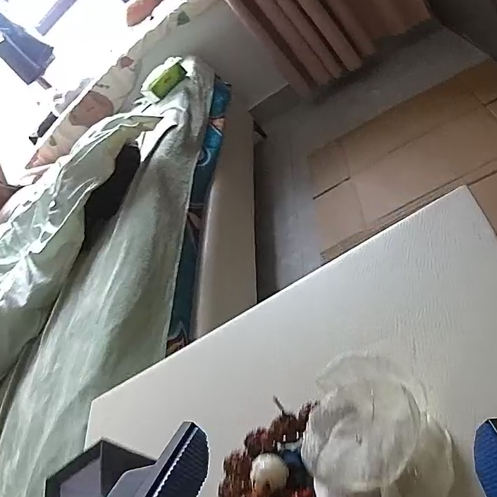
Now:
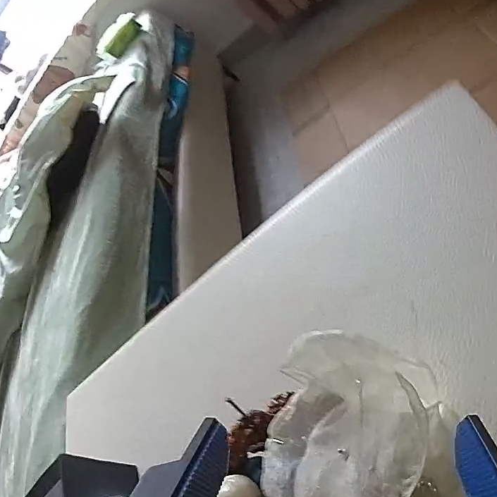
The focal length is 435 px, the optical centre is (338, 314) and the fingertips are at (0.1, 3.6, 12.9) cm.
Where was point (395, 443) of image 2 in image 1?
[396, 432]
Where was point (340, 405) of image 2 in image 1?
[354, 412]
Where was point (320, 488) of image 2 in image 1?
[338, 465]
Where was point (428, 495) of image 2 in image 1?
[413, 477]
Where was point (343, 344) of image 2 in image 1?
[366, 363]
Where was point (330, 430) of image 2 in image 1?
[347, 427]
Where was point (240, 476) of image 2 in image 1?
[274, 456]
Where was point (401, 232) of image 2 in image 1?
[411, 294]
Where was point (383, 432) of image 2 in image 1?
[387, 425]
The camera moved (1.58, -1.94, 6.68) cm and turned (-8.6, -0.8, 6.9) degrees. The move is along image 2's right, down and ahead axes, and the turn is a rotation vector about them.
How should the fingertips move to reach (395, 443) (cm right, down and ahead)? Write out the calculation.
Same point in image 1: (396, 432)
Lens distortion: small
Without the rotation = (396, 432) rotated by (8.6, 0.8, -6.9) degrees = (410, 357)
Shift in y = 357 - 443 = -86 px
Pixels from centre = 357 - 314 = 43 px
Depth = (focal length * move down - pixels from centre * move ahead) / shift = (435 * (-1.94) - 43 * 6.68) / (-86) = (-843.9 - 287.24) / (-86) = -1131.14 / (-86) = 13.2 cm
Right of the camera = (x - centre x) * depth / focal length = (395 - 338) * 13.2 / 435 = 1.7 cm
Down from the camera = (y - centre y) * depth / focal length = (443 - 314) * 13.2 / 435 = 3.9 cm
Offset = (right, down, depth) - fingertips = (1.7, 3.9, 13.2) - (0.1, 3.6, 12.9) = (1.6, 0.3, 0.3) cm
Would closing now pinch that exact spot? yes
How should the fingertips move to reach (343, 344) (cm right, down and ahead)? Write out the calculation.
Same point in image 1: (366, 363)
Lens distortion: small
Without the rotation = (366, 363) rotated by (8.6, 0.8, -6.9) degrees = (374, 294)
Shift in y = 294 - 344 = -50 px
Pixels from centre = 294 - 314 = -20 px
Depth = (focal length * move down - pixels from centre * move ahead) / shift = (435 * (-1.94) - (-20) * 6.68) / (-50) = (-843.9 - (-133.6)) / (-50) = -710.3 / (-50) = 14.2 cm
Right of the camera = (x - centre x) * depth / focal length = (343 - 338) * 14.2 / 435 = 0.2 cm
Down from the camera = (y - centre y) * depth / focal length = (344 - 314) * 14.2 / 435 = 1.0 cm
Offset = (right, down, depth) - fingertips = (0.2, 1.0, 14.2) - (0.1, 3.6, 12.9) = (0.1, -2.6, 1.3) cm
Would closing now pinch that exact spot? no
